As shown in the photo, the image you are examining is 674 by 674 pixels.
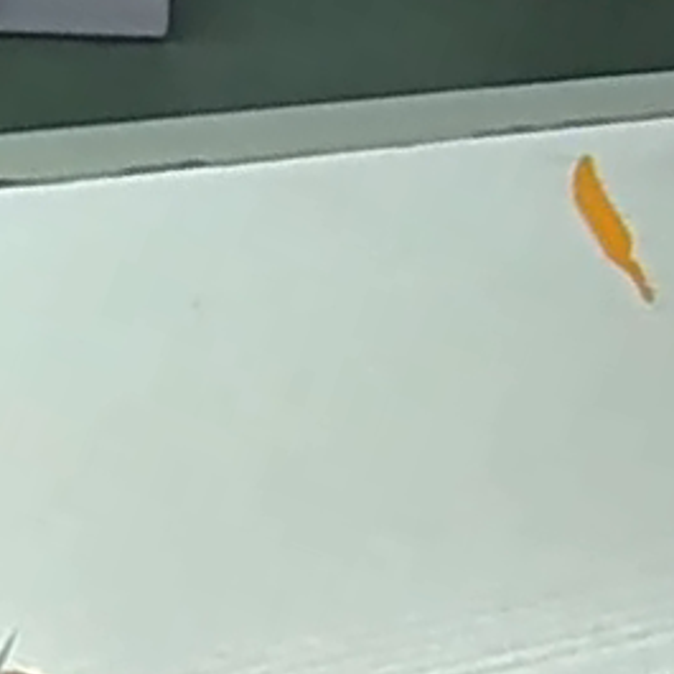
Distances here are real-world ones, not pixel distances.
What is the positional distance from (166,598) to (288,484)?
0.229 ft

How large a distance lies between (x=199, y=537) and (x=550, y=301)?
0.187 meters

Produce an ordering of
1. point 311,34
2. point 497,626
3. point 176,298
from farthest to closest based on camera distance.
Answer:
point 311,34 > point 176,298 > point 497,626

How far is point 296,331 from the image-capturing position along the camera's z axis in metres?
0.683

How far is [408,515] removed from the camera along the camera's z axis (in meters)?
0.628

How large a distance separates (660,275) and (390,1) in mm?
230

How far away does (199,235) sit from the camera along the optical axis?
707 millimetres

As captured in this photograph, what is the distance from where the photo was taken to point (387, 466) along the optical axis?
644 millimetres

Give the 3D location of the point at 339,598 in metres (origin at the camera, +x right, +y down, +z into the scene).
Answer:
(0.001, 0.092, 0.598)

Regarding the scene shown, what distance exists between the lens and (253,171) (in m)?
0.735

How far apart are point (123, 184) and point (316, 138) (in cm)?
9.6

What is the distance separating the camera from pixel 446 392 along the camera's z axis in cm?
66.8

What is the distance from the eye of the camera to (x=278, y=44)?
81.7cm

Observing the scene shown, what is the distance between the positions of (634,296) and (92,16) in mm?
296

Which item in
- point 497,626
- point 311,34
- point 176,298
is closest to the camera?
point 497,626

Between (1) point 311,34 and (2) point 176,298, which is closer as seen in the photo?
(2) point 176,298

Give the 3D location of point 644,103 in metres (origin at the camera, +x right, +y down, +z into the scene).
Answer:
(0.145, -0.111, 0.790)

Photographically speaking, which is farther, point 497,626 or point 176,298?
point 176,298

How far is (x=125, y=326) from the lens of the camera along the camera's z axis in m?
0.671

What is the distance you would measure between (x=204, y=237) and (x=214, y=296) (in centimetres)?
3.1

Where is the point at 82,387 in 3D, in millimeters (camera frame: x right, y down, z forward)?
(-99, 20, 648)

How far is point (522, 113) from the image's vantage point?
0.785m
